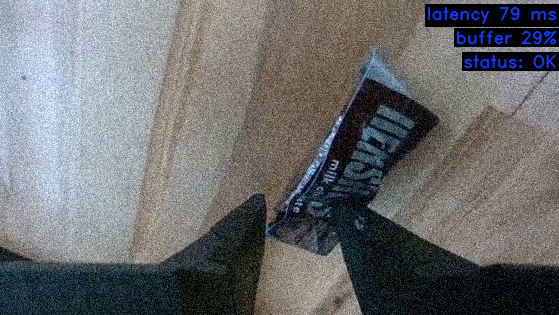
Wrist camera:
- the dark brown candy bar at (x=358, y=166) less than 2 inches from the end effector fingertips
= yes
